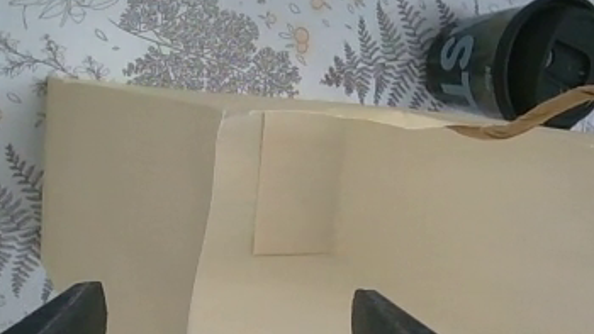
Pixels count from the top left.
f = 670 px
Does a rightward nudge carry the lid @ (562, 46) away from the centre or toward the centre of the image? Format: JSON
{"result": "away from the centre"}

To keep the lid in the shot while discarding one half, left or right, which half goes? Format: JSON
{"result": "left"}

